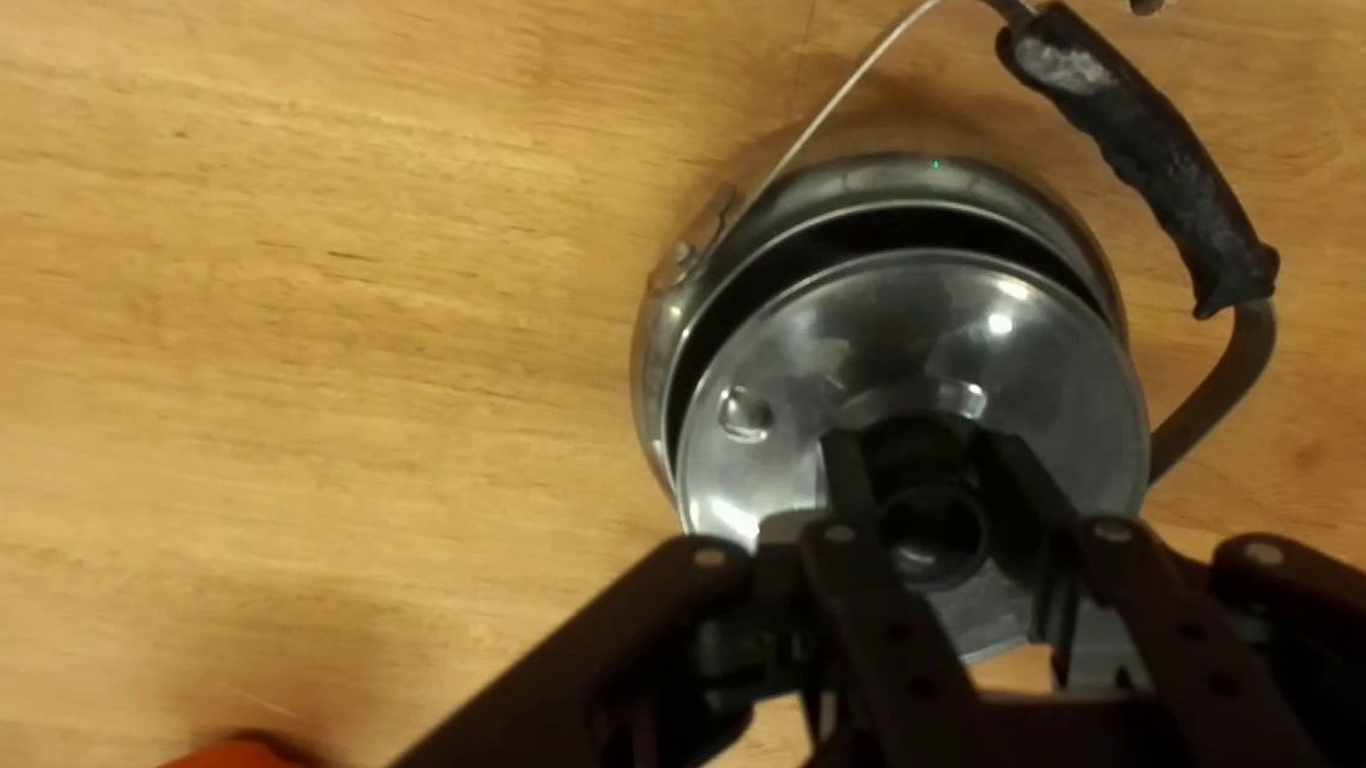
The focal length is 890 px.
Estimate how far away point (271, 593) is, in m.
0.28
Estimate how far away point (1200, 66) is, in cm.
22.3
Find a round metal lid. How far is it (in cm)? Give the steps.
Position in the image: (925, 328)
Endpoints: (687, 409), (1133, 371)
Size in pixels = sqrt((1133 - 687)^2 + (409 - 371)^2) = 448 px
True size: about 8.6 cm
Depth = focal length * true size / size in pixels = 890 * 8.6 / 448 = 17.1 cm
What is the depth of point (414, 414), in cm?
25.8
